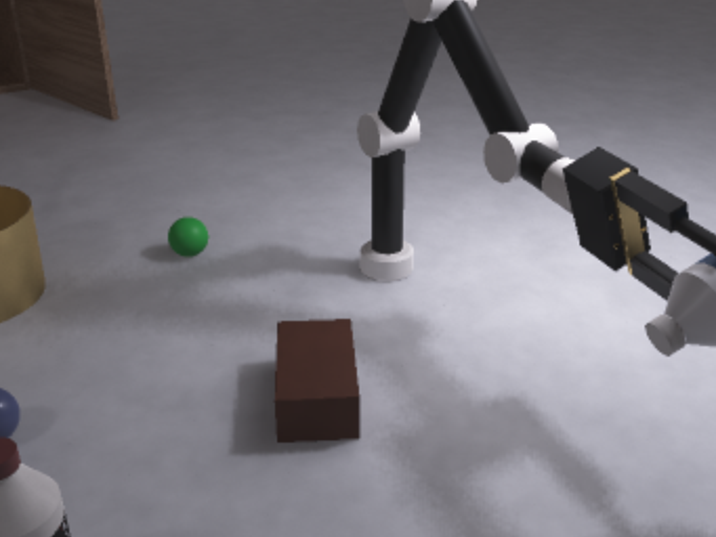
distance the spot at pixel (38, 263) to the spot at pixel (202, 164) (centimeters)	48.2
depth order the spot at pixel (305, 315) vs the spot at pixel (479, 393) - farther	spot at pixel (305, 315)
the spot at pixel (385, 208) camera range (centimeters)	104.9
